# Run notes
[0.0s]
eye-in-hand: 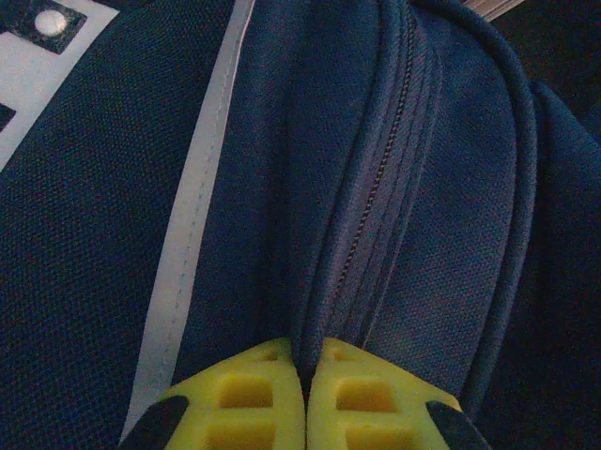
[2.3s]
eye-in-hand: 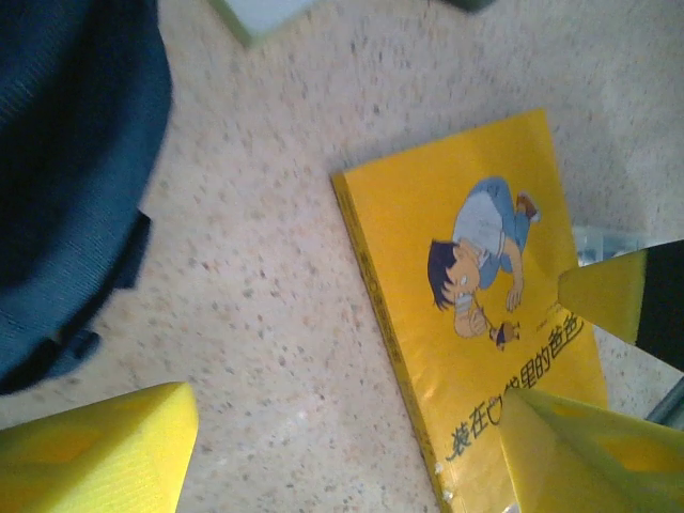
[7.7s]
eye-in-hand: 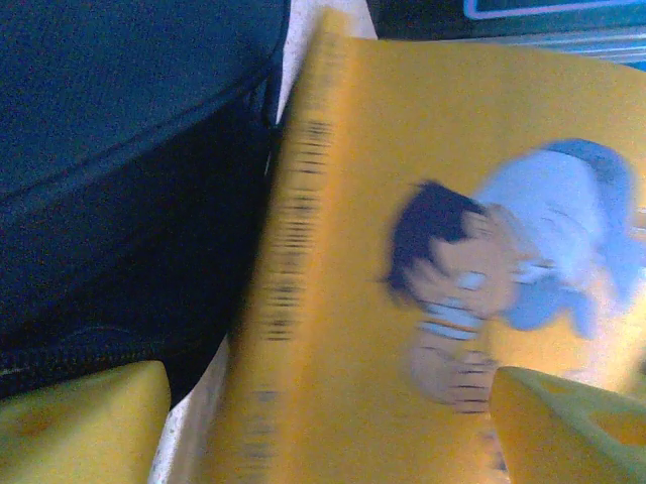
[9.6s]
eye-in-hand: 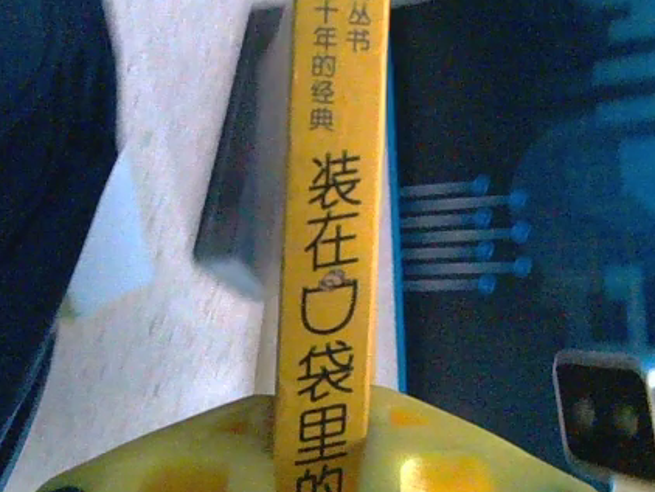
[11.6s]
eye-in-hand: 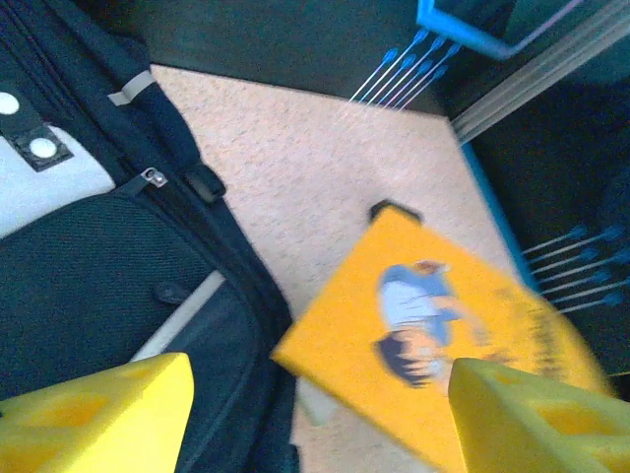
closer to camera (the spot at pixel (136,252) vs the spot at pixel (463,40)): The spot at pixel (136,252)
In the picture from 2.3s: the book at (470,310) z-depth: 22.3 centimeters
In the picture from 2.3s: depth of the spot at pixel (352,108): 20.2 centimeters
